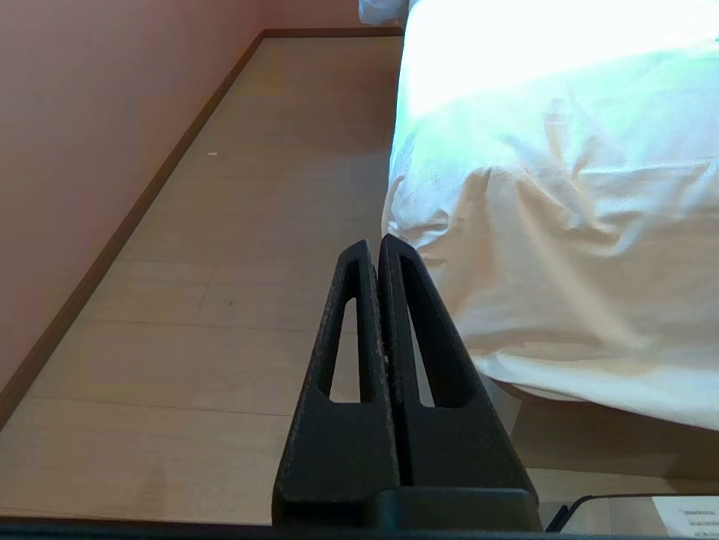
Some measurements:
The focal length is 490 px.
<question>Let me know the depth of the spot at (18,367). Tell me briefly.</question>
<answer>Measured from the camera, the spot at (18,367) is 32.8 inches away.</answer>
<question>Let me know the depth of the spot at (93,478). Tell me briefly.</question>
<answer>Measured from the camera, the spot at (93,478) is 29.6 inches away.</answer>
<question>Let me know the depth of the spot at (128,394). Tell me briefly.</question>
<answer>Measured from the camera, the spot at (128,394) is 33.5 inches away.</answer>
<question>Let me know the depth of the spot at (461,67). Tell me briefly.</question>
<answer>Measured from the camera, the spot at (461,67) is 20.4 inches away.</answer>
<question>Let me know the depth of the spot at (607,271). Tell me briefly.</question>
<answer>Measured from the camera, the spot at (607,271) is 17.7 inches away.</answer>
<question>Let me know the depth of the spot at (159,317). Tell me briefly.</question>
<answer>Measured from the camera, the spot at (159,317) is 38.5 inches away.</answer>
